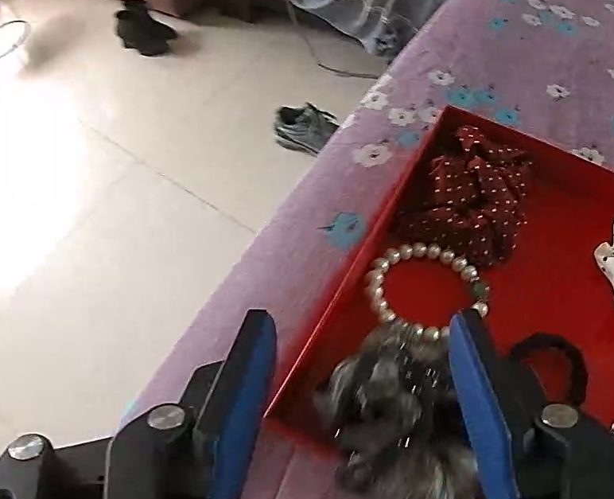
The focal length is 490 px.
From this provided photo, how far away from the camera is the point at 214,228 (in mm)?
1245

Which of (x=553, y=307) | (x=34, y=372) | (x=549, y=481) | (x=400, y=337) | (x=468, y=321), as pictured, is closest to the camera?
(x=549, y=481)

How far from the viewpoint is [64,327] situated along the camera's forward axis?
3.708ft

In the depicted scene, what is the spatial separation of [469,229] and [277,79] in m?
1.353

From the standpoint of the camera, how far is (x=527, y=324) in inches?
10.51

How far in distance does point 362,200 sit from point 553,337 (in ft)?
0.484

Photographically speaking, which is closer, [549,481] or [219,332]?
[549,481]

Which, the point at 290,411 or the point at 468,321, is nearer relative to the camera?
the point at 468,321

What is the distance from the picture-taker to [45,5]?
1.977 m

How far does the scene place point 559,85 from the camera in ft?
1.222

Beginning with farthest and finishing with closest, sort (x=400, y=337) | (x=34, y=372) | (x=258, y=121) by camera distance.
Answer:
(x=258, y=121) → (x=34, y=372) → (x=400, y=337)

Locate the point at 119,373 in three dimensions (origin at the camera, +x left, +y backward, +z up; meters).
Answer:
(0.441, -1.066, -0.295)

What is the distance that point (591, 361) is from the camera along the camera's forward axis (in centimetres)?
25.1

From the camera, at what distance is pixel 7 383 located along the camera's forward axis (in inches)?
41.66

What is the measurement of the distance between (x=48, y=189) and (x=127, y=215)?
13.21 inches

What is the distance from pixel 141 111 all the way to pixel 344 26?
70.4cm

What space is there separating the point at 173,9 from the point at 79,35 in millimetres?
477

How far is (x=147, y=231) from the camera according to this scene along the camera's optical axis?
125.6 centimetres

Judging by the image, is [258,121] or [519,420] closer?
[519,420]

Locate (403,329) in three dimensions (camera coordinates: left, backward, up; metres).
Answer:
(-0.048, -0.242, -0.041)

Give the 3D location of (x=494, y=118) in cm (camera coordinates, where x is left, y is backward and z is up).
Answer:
(-14.6, -35.4, 10.2)

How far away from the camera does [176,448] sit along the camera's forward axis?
7.8cm

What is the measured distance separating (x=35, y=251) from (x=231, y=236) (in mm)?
596
